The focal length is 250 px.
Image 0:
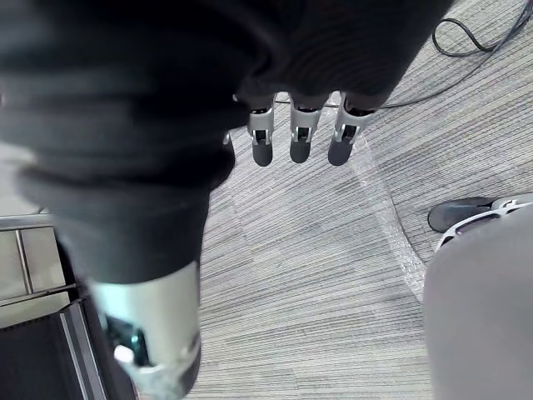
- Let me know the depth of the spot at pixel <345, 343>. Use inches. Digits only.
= 25.6
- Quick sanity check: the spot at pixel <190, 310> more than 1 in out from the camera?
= Yes.
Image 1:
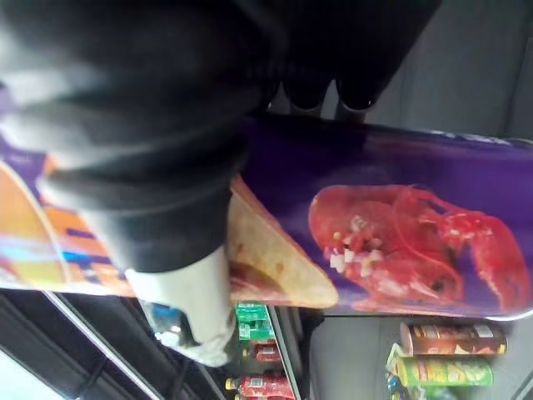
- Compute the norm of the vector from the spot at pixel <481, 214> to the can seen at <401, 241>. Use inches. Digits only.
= 1.1
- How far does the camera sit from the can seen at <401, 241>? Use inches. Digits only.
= 3.4
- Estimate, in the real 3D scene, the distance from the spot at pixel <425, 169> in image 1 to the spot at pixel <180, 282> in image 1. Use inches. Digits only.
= 3.3
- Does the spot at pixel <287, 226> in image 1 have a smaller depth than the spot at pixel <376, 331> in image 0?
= Yes.
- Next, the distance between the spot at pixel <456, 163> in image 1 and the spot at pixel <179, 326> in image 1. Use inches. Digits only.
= 4.0
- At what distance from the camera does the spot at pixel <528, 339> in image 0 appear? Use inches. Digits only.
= 6.3
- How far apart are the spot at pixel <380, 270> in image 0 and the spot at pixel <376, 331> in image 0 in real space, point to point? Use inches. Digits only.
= 6.0
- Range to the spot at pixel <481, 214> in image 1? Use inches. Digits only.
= 3.4
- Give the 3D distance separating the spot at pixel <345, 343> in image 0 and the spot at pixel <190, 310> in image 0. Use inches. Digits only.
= 27.7
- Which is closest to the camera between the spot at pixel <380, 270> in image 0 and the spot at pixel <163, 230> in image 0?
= spot at pixel <163, 230> in image 0
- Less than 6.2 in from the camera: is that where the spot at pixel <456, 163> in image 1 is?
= Yes.
